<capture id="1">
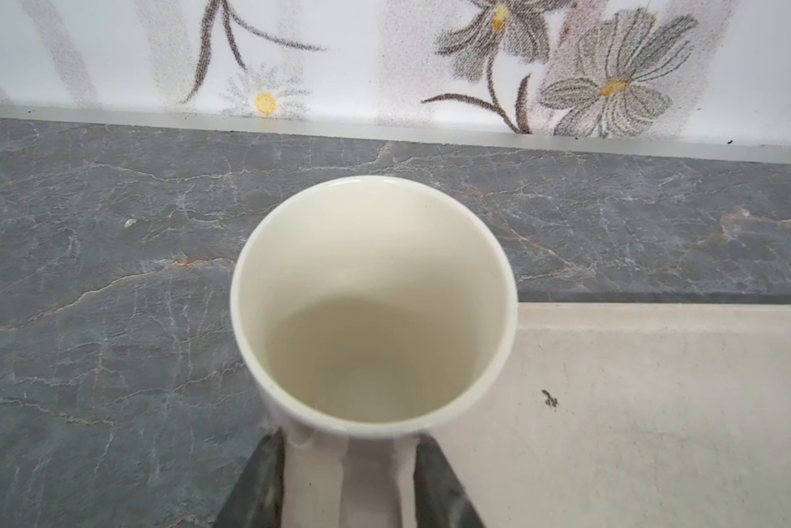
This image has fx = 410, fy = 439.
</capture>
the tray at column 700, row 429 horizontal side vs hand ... Right
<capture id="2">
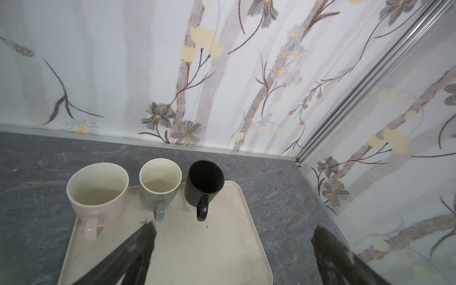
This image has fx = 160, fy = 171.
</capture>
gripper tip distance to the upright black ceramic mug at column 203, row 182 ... 326 millimeters
